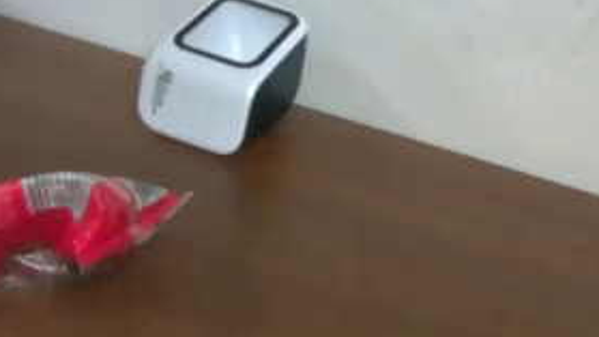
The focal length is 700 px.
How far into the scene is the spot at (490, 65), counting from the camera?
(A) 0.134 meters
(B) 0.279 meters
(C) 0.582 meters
C
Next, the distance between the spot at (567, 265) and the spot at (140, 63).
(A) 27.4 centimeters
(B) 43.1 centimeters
B
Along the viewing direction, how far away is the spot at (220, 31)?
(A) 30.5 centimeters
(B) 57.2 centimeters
B
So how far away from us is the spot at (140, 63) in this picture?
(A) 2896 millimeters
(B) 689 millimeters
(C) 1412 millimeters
B
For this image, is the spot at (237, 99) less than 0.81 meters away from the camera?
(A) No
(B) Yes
B
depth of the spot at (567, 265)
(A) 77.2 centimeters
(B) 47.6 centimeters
B
